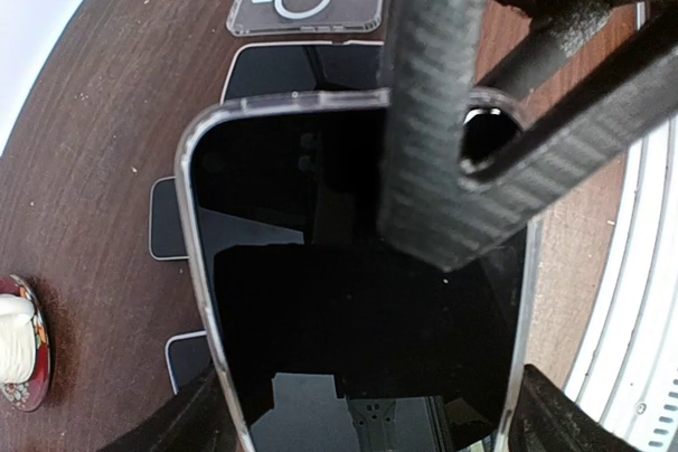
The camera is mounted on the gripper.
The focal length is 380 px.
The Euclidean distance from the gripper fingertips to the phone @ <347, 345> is 2.4 centimetres.
